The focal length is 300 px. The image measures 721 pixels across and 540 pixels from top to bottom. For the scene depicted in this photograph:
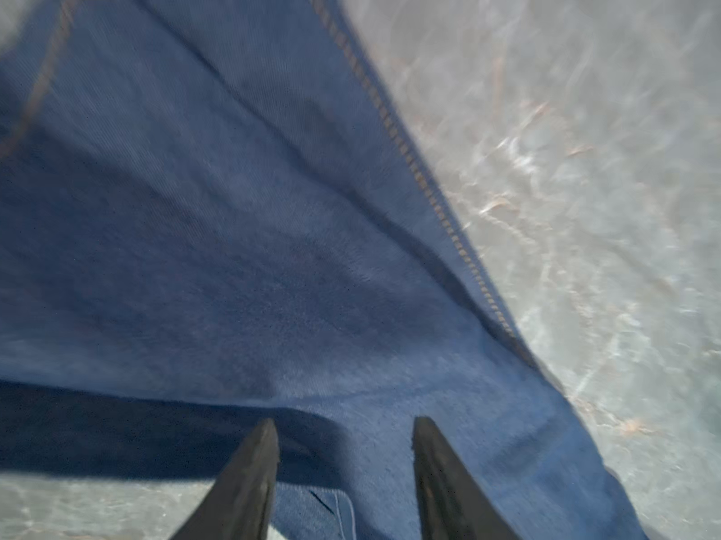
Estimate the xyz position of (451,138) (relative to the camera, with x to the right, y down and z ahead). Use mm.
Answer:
(44, -60, 152)

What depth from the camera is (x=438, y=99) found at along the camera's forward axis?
0.15 m

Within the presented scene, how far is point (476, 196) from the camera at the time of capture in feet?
0.53

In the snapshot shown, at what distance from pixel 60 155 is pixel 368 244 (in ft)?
0.43

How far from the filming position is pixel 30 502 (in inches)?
5.47

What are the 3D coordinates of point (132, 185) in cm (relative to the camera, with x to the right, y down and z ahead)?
(-9.4, -3.3, 11.8)

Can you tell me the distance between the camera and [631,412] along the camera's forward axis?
0.23 meters

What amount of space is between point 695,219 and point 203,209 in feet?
0.94

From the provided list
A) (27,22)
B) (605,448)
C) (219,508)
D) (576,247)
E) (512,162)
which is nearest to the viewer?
(219,508)

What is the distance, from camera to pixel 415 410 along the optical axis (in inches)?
7.18

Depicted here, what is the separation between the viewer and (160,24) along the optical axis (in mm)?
110

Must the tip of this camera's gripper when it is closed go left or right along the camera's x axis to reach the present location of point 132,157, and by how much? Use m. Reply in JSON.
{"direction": "left", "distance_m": 0.085}

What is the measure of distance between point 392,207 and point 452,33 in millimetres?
77

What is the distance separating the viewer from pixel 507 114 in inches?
6.17

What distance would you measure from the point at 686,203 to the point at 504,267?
0.412ft

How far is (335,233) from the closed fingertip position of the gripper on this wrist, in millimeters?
84

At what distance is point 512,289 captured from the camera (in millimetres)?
181

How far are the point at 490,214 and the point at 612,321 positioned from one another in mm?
116

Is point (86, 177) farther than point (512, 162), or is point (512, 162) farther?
point (512, 162)

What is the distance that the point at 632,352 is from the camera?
218 millimetres

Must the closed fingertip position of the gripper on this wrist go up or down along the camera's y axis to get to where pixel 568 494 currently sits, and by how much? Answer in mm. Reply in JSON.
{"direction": "down", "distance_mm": 98}

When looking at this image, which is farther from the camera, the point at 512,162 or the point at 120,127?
the point at 512,162

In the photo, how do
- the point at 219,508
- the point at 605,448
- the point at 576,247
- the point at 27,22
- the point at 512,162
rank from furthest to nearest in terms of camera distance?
1. the point at 605,448
2. the point at 576,247
3. the point at 512,162
4. the point at 27,22
5. the point at 219,508

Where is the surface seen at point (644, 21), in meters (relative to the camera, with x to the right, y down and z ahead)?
(0.144, -0.119, 0.165)

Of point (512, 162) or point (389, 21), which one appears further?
point (512, 162)

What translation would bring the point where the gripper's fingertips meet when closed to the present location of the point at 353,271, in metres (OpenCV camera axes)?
(0.004, -0.049, 0.059)

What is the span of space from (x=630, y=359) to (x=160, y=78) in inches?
12.14
